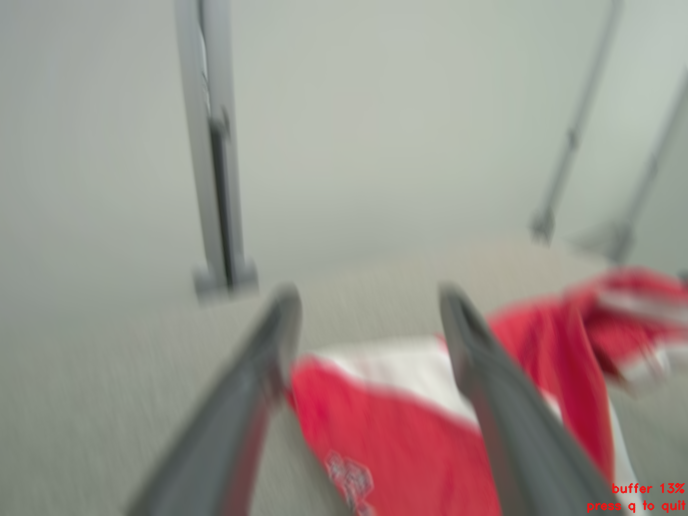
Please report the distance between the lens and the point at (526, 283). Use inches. It's 16.7 inches away.
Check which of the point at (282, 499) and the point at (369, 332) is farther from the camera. The point at (369, 332) is farther.
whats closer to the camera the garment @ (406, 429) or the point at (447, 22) Going with the garment @ (406, 429).
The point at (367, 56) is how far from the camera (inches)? I'd say 25.2 inches.
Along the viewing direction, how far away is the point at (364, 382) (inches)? Somewhere near 7.9 inches.
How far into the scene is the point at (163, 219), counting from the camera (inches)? Roughly 23.7 inches.
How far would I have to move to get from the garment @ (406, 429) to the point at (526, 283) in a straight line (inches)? It's about 12.8 inches.
